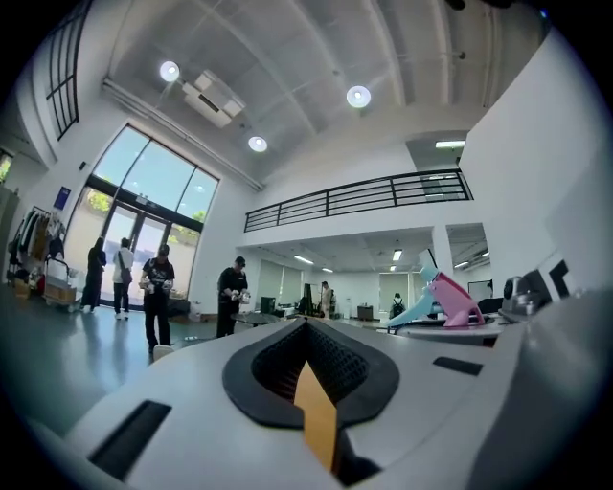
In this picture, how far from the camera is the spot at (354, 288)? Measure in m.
5.967 metres

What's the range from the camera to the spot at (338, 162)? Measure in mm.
3335 millimetres

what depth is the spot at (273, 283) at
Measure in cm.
555.0 centimetres

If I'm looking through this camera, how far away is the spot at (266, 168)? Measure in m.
4.537 metres

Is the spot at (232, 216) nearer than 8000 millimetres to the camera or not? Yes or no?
Yes

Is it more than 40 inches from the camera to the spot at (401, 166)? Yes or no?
Yes

